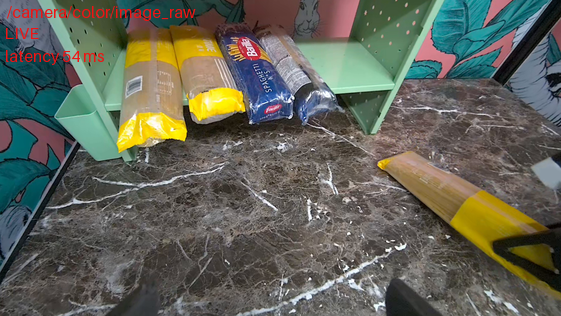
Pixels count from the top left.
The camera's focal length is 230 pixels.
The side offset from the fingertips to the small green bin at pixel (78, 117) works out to 11 in left.
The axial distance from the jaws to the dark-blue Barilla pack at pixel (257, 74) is 12 in.
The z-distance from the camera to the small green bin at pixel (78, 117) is 14 in.
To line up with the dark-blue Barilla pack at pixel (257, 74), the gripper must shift left.
